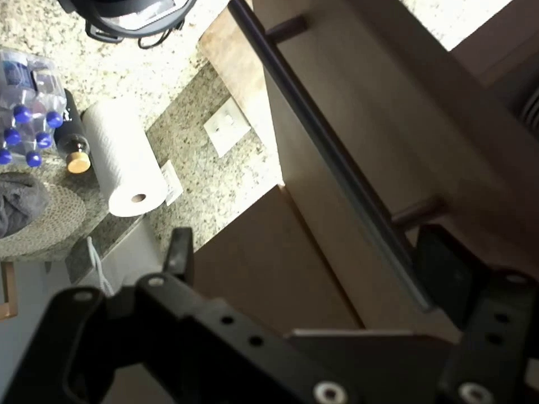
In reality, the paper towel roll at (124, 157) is 0.160 m wide.
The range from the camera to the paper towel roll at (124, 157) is 1.038 m.
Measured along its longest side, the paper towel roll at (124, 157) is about 0.330 m.
